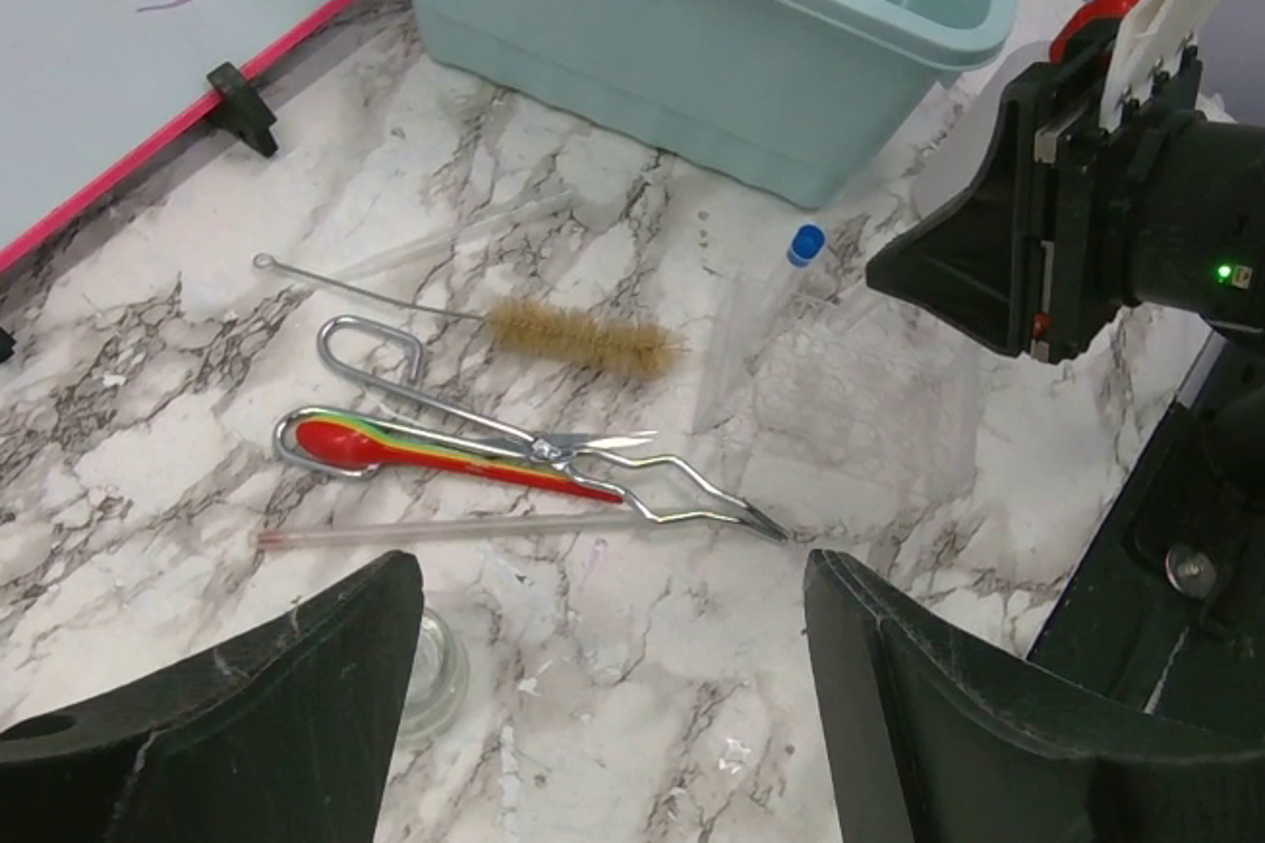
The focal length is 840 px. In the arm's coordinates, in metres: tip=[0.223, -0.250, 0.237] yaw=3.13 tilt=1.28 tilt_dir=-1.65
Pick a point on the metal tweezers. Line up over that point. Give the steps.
Metal tweezers: pixel (550, 449)
Spot straight below the gripper: (522, 715)
Offset right in the picture ≈ 0.005 m
Offset up in the picture ≈ 0.116 m
Picture right, in the arm's axes = (cos(yaw), sin(yaw)) = (cos(3.13), sin(3.13)) = (-1.000, 0.012)
Picture up, in the arm's axes = (-sin(yaw), cos(yaw)) = (-0.012, -1.000)
Move = offset right · picture right + offset up · picture up = 0.005 · (-1.000, 0.012) + 0.116 · (-0.012, -1.000) = (-0.006, -0.116) m
Target = tip + move = (0.223, -0.250) + (-0.006, -0.116) = (0.217, -0.366) m
Length of the move = √((-0.006)² + (-0.116)²) = 0.116 m
Lined up before the move (within 0.02 m)? 0.116 ≥ 0.02, so no
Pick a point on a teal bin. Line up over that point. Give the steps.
Teal bin: pixel (766, 82)
Spot straight below the gripper: (522, 715)
Offset right in the picture ≈ 0.089 m
Offset up in the picture ≈ 0.274 m
Picture right, in the arm's axes = (cos(yaw), sin(yaw)) = (cos(3.13), sin(3.13)) = (-1.000, 0.012)
Picture up, in the arm's axes = (-sin(yaw), cos(yaw)) = (-0.012, -1.000)
Move = offset right · picture right + offset up · picture up = 0.089 · (-1.000, 0.012) + 0.274 · (-0.012, -1.000) = (-0.092, -0.273) m
Target = tip + move = (0.223, -0.250) + (-0.092, -0.273) = (0.131, -0.523) m
Length of the move = √((-0.092)² + (-0.273)²) = 0.288 m
Lined up before the move (within 0.02 m)? 0.288 ≥ 0.02, so no
